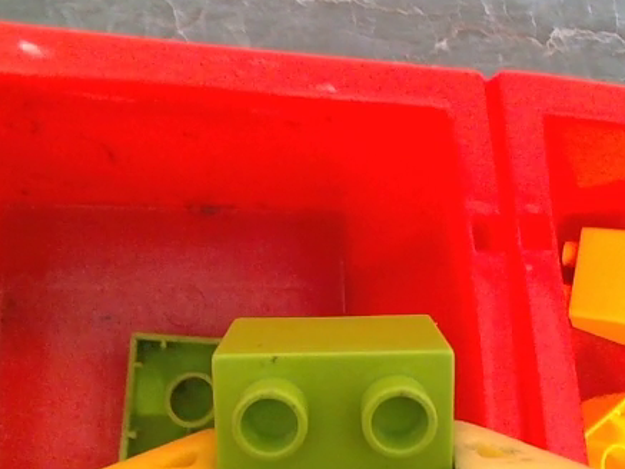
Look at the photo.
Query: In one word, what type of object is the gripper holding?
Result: Brick
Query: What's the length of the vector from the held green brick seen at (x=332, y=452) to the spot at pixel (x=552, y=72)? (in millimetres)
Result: ~193 millimeters
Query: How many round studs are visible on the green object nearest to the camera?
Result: Two studs
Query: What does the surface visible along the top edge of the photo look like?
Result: It is a grey, stone-like surface with pale, irregular markings.
